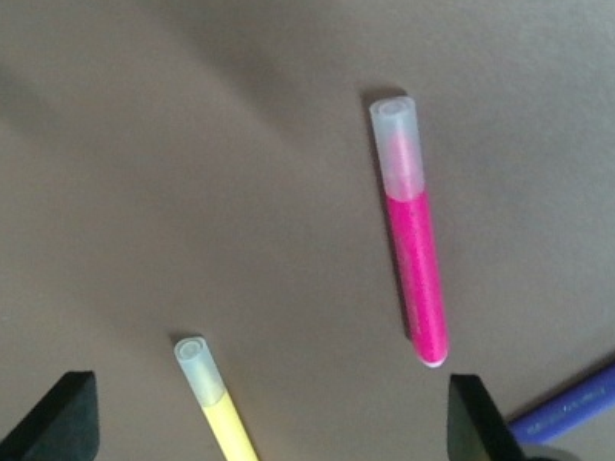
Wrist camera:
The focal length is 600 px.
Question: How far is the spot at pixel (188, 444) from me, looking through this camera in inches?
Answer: The spot at pixel (188, 444) sits about 13.4 inches away.

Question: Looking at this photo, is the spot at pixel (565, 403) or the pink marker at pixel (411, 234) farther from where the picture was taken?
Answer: My answer is the spot at pixel (565, 403).

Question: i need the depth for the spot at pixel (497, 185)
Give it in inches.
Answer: Roughly 8.9 inches from the viewpoint.

